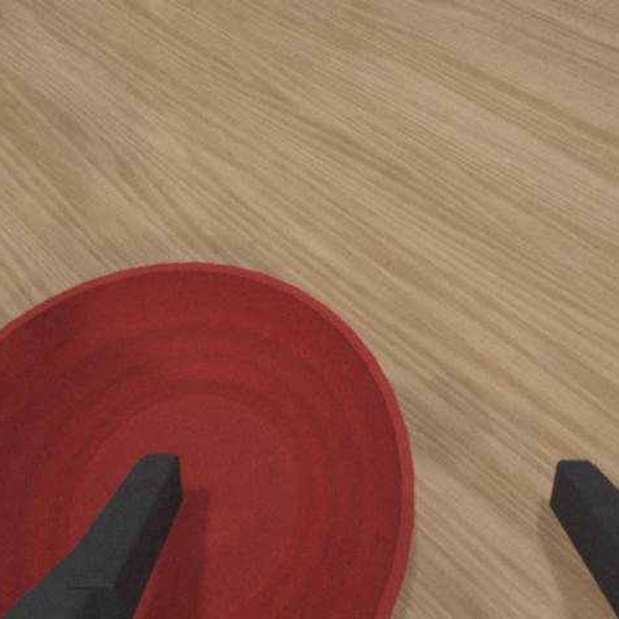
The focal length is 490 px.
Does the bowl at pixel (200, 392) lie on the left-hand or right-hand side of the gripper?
Left for the bowl.
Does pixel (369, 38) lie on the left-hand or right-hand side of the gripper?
Right for pixel (369, 38).
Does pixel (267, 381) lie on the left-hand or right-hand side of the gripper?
Left for pixel (267, 381).
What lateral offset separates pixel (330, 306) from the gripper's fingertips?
Should be 0.009 meters left.
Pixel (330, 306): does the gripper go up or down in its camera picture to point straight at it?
Go up to aim at pixel (330, 306).
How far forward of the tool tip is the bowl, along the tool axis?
0.039 meters along the approach axis.
